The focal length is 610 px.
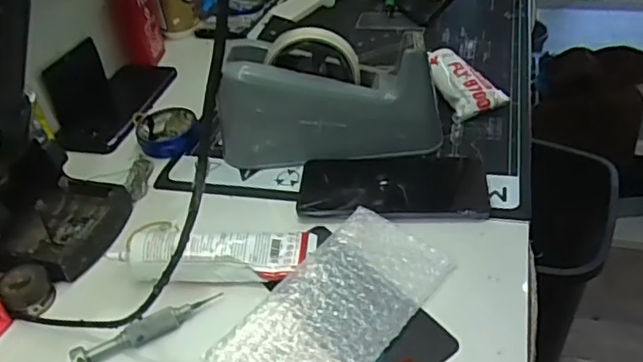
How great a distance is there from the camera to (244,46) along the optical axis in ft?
1.846

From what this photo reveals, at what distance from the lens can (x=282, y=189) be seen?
1.825 ft

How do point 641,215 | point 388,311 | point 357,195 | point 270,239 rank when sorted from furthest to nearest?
point 641,215, point 357,195, point 270,239, point 388,311

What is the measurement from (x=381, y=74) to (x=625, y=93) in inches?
37.39

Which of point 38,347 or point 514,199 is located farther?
point 514,199

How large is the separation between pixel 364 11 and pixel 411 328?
522 millimetres

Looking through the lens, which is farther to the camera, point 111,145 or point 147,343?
point 111,145

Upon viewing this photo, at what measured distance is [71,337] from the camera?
0.439 meters

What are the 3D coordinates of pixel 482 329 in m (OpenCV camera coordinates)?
(0.110, 0.101, 0.413)

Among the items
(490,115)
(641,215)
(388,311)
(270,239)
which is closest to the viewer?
(388,311)

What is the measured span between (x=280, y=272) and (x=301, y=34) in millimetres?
211

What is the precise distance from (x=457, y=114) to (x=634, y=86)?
90.4 cm

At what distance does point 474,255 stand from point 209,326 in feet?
0.675

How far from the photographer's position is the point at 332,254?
17.64 inches

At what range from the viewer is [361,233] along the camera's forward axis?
0.466 m

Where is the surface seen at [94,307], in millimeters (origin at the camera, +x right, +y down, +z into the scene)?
(-176, 98, 476)

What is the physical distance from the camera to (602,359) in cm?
123.6

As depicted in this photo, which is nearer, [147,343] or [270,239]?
[147,343]

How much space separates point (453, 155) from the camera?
1.842 ft

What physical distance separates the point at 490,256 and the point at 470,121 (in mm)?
178

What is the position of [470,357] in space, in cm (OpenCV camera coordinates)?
(9.8, 11.6, 39.8)

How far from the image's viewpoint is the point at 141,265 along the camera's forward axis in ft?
1.508

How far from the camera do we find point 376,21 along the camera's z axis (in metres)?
0.797
